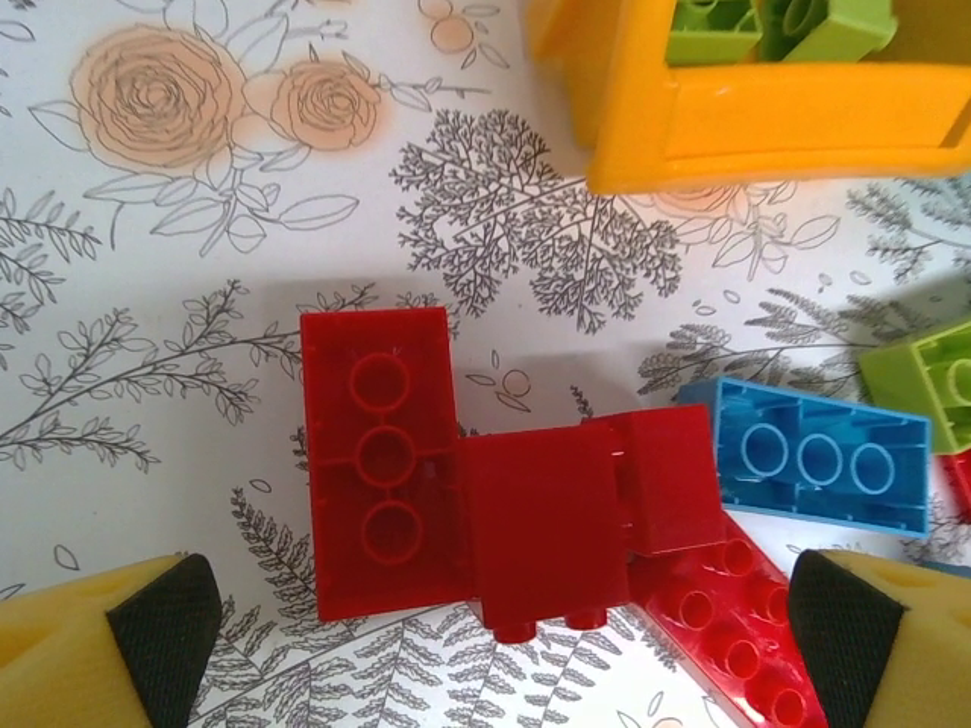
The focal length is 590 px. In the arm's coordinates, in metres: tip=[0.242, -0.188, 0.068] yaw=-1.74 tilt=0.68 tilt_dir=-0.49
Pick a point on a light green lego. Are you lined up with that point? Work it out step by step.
Light green lego: pixel (915, 375)
Spot straight below the gripper: (470, 560)
Gap right in the picture ≈ 0.126 m
Gap up in the picture ≈ 0.043 m
Picture right, in the arm's axes = (cos(yaw), sin(yaw)) = (cos(-1.74), sin(-1.74)) = (-0.168, -0.986)
Picture up, in the arm's axes = (-sin(yaw), cos(yaw)) = (0.986, -0.168)
Move = gap right × picture right + gap up × picture up = 0.126 × (-0.168, -0.986) + 0.043 × (0.986, -0.168) = (0.021, -0.131) m
Target = tip + move = (0.242, -0.188) + (0.021, -0.131) = (0.263, -0.319) m
Distance to move = √(0.021² + (-0.131)²) = 0.133 m
Lined up (within 0.02 m)? 0.133 ≥ 0.02, so no
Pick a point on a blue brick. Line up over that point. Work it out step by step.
Blue brick: pixel (800, 455)
Spot straight below the gripper: (470, 560)
Gap right in the picture ≈ 0.086 m
Gap up in the picture ≈ 0.021 m
Picture right, in the arm's axes = (cos(yaw), sin(yaw)) = (cos(-1.74), sin(-1.74)) = (-0.168, -0.986)
Picture up, in the arm's axes = (-sin(yaw), cos(yaw)) = (0.986, -0.168)
Move = gap right × picture right + gap up × picture up = 0.086 × (-0.168, -0.986) + 0.021 × (0.986, -0.168) = (0.006, -0.088) m
Target = tip + move = (0.242, -0.188) + (0.006, -0.088) = (0.248, -0.276) m
Distance to move = √(0.006² + (-0.088)²) = 0.088 m
Lined up to begin with (within 0.02 m)? 0.088 ≥ 0.02, so no
